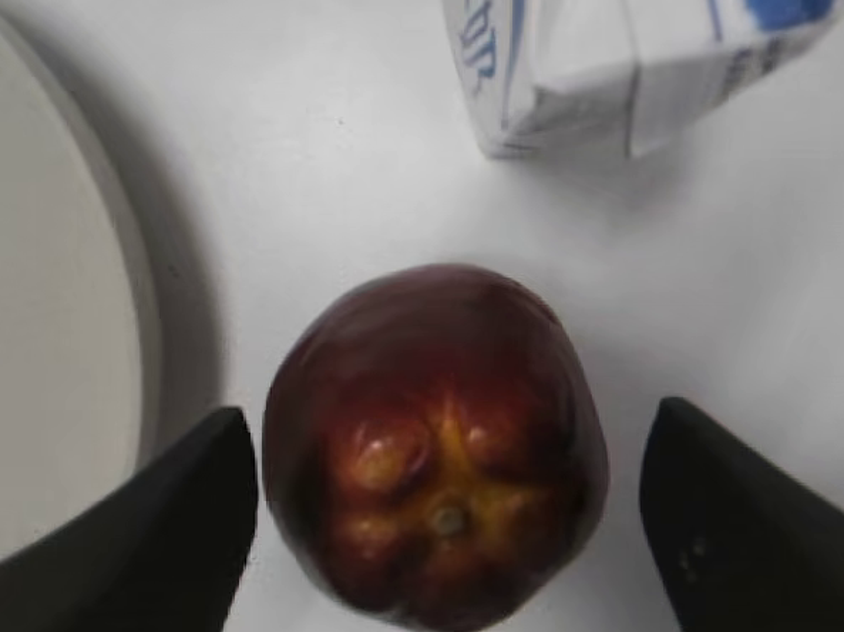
<question>need to line up on the apple at pixel x=433, y=441, how much each way
In cm, please.</question>
<answer>Left 0.3 cm; up 2.1 cm.</answer>
